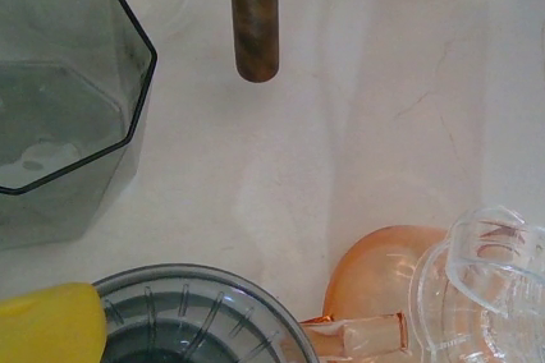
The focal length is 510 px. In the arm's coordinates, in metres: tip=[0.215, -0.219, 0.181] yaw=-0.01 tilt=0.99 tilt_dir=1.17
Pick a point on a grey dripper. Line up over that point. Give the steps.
Grey dripper: at (191, 359)
Spot straight below the gripper: (207, 332)
Offset right in the image ≈ 0.000 m
Offset up in the image ≈ -0.009 m
Image right, in the arm's axes = (cos(yaw), sin(yaw)) = (cos(-0.01), sin(-0.01)) = (1.000, -0.010)
Image up, in the arm's axes = (-sin(yaw), cos(yaw)) = (0.010, 1.000)
Move = offset right · image right + offset up · image up = 0.000 · (1.000, -0.010) + (-0.009) · (0.010, 1.000) = (0.000, -0.009) m
Goal = tip + move = (0.215, -0.219) + (0.000, -0.009) = (0.215, -0.228) m
Length of the move = √(0.000² + (-0.009)²) = 0.009 m
Lined up before moving (within 0.02 m)? 0.009 < 0.02, so yes
